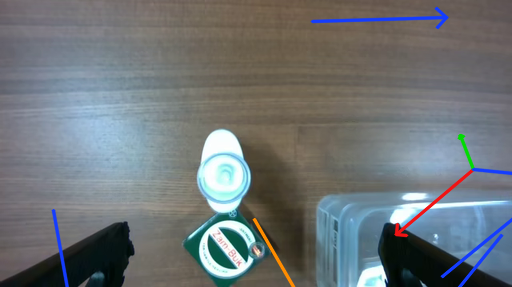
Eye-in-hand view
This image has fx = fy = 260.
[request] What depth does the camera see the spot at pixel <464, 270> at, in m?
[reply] 0.061 meters
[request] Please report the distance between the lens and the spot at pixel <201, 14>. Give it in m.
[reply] 0.286 meters
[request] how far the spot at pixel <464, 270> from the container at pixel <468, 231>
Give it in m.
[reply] 0.337 meters
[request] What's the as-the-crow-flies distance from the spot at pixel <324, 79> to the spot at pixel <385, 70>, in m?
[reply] 0.077 meters
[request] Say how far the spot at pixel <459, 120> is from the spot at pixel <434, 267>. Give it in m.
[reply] 0.328 meters
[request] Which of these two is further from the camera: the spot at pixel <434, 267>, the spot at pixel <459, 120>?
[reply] The spot at pixel <459, 120>
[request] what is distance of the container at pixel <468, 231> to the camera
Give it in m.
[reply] 0.314 meters
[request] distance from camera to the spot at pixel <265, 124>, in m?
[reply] 0.290 meters
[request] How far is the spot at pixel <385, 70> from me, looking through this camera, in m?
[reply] 0.307 meters
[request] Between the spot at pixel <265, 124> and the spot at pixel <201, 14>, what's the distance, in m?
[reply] 0.140 meters
